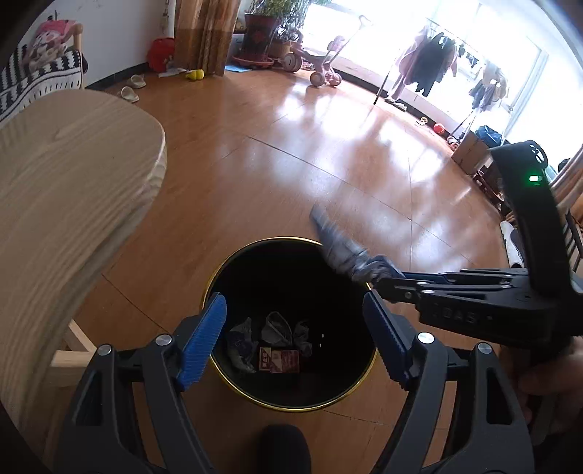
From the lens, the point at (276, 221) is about 69 centimeters away.
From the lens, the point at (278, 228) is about 67 centimeters away.
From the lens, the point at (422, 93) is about 163 centimeters away.
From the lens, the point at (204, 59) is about 126 centimeters away.
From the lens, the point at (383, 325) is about 8 centimeters away.
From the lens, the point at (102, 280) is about 42 centimeters away.
